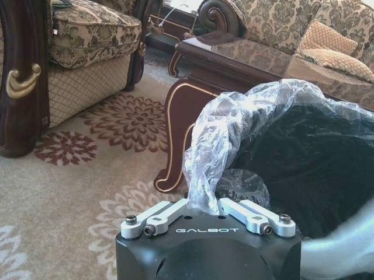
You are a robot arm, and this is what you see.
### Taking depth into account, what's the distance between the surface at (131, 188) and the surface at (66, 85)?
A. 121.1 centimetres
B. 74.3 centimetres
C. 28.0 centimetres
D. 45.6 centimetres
D

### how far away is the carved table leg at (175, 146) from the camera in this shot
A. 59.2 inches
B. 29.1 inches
B

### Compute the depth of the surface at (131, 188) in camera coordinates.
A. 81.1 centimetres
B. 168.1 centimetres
A

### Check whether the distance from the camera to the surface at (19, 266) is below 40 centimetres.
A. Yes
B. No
B

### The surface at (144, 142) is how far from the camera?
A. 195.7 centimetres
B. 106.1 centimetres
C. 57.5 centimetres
B

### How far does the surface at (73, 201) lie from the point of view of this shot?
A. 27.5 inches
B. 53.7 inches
A

